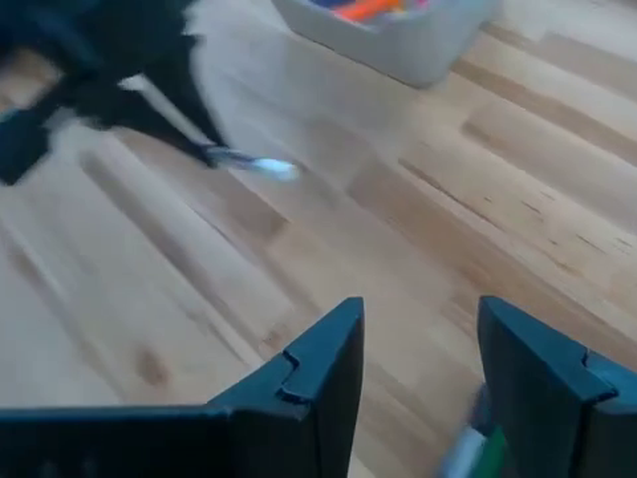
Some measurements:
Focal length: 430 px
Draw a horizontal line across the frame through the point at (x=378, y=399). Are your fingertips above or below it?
above
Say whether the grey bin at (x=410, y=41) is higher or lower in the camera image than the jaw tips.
higher
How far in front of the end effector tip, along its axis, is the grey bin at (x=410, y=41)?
22.0 centimetres
